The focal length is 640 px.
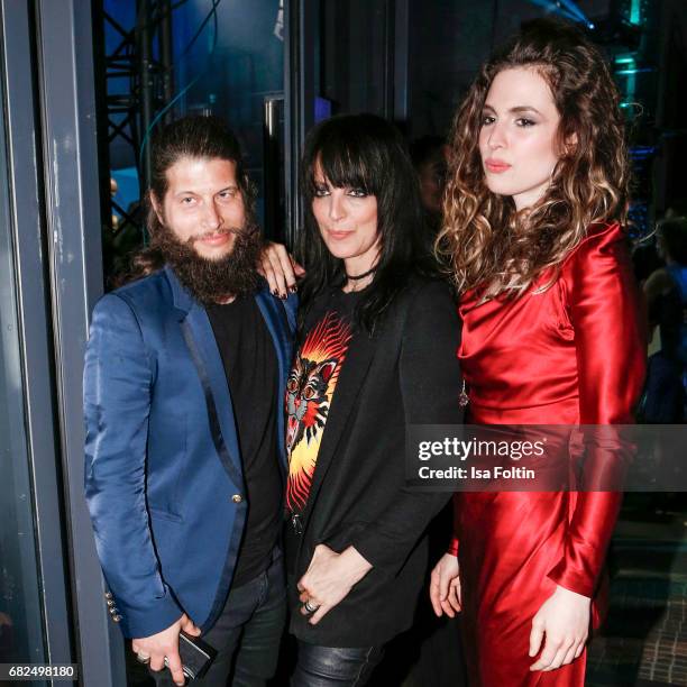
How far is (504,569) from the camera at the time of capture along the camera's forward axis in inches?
53.7

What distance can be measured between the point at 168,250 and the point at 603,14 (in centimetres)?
434

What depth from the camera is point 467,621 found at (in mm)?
1492

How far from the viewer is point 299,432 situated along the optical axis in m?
1.49

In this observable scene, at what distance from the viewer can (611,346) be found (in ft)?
3.71

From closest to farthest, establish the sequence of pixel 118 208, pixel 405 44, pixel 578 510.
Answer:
pixel 578 510 < pixel 405 44 < pixel 118 208

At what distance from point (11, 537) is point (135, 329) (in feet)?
2.40

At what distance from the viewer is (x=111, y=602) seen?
4.43 ft

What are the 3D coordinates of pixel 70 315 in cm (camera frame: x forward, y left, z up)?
(147, 63, 6)

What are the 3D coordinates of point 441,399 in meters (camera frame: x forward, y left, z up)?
(1.34, -0.21, -0.12)

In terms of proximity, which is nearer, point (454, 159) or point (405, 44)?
point (454, 159)

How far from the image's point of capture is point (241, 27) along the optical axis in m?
3.88

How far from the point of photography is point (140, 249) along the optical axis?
64.1 inches

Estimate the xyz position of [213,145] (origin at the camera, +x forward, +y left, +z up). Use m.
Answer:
(1.46, 0.29, 0.45)

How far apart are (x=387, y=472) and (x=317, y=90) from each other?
1.88m

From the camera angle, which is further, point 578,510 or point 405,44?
point 405,44

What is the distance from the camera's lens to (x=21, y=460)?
156 cm

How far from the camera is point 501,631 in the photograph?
4.53 ft

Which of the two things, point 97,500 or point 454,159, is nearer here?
point 97,500

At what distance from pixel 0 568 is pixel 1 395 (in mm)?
455

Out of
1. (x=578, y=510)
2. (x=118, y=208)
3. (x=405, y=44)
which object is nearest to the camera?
(x=578, y=510)

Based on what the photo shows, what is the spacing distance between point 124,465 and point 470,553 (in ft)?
2.59

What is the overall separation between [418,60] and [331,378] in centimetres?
271
